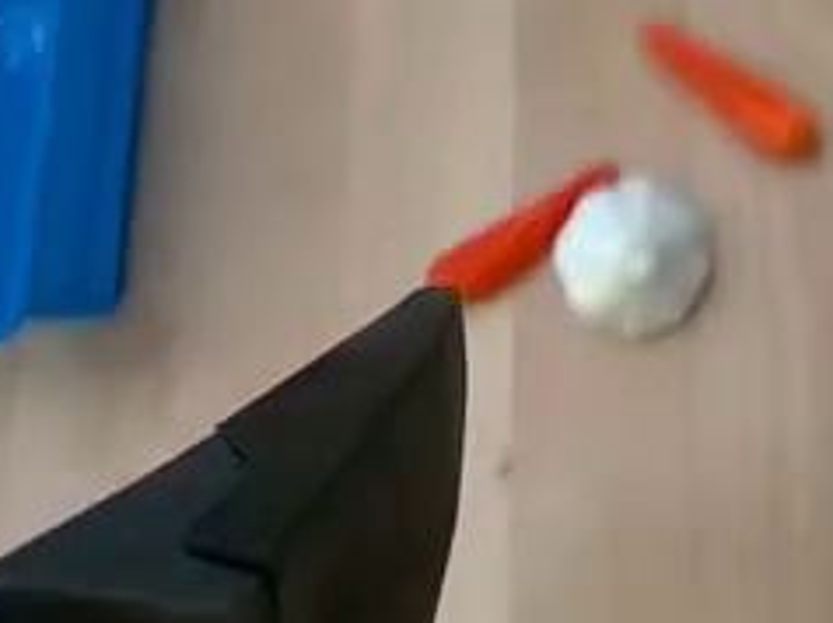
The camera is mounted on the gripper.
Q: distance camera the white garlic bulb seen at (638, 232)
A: 26.1 cm
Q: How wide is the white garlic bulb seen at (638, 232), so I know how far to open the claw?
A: 3.5 cm
